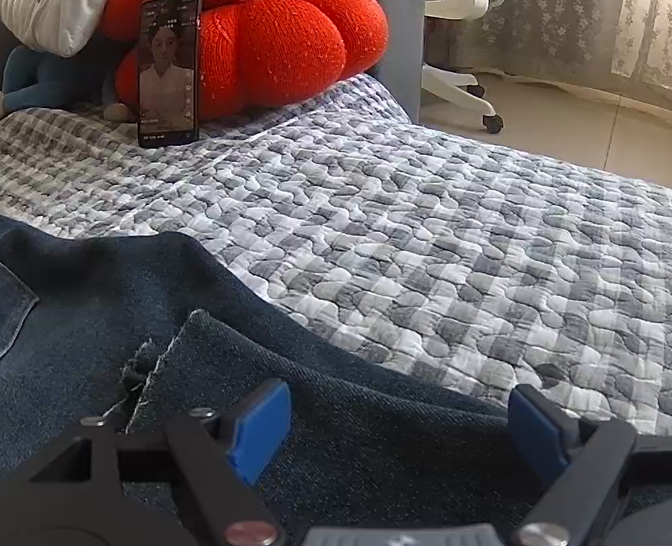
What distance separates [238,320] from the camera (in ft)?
0.770

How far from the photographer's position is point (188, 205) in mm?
370

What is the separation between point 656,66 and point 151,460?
2.055 meters

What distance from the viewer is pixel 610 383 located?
0.705 feet

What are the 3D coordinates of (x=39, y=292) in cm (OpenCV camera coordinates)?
(-18.5, 1.2, 27.1)

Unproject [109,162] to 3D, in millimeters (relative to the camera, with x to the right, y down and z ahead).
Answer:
(-241, -114, 482)

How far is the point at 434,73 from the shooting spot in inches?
58.74

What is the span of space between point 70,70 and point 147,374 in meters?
0.629

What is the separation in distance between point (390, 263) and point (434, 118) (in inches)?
52.24

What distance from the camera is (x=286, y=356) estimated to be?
219 mm

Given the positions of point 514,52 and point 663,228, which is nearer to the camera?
point 663,228

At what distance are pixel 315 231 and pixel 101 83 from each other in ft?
1.800

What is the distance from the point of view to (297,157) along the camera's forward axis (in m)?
0.425

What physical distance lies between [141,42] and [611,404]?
531mm

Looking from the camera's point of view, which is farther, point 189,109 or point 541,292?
point 189,109

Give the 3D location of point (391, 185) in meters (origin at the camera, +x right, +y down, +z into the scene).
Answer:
(0.042, -0.068, 0.381)

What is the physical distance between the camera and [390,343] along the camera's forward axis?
252 millimetres

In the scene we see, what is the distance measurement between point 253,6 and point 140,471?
0.545 metres

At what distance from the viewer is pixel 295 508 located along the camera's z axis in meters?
0.163

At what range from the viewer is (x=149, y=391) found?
0.202 metres

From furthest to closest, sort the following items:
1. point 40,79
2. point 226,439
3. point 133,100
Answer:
point 40,79
point 133,100
point 226,439

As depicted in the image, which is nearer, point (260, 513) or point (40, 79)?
point (260, 513)

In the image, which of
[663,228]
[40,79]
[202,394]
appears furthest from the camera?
[40,79]
